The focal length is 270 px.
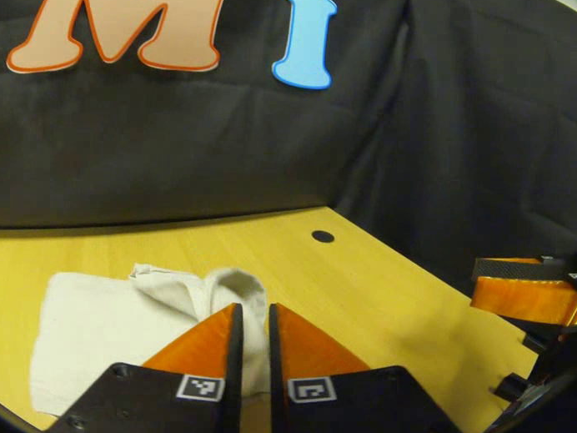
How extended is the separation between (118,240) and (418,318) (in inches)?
22.50

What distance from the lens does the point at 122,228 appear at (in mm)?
464

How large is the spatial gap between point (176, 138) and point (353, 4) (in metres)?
0.551

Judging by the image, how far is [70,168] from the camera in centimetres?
31.5

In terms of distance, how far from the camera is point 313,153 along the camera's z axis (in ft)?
1.909

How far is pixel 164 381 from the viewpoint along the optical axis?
66 mm

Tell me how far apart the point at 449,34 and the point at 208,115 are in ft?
2.365

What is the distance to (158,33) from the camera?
26.9 centimetres

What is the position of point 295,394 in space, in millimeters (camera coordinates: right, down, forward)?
(4, 66, 69)

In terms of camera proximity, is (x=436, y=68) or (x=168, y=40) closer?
(x=168, y=40)

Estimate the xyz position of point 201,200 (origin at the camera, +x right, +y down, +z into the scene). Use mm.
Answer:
(-165, -33, 486)

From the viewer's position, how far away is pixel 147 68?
11.77 inches

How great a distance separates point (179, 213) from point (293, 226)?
0.262 meters

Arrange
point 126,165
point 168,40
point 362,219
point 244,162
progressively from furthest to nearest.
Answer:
point 362,219
point 244,162
point 126,165
point 168,40

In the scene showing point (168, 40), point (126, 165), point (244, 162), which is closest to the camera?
point (168, 40)

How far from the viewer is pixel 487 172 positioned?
1.795 ft

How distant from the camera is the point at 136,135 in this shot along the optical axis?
354 millimetres

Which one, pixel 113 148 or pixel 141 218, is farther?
pixel 141 218

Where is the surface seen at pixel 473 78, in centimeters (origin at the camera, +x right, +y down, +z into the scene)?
(50.8, -39.0, 49.0)

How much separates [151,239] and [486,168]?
81.1cm

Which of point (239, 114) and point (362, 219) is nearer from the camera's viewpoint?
point (239, 114)

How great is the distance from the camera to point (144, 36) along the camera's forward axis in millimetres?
261

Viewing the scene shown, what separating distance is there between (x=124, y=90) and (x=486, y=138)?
79.8 centimetres
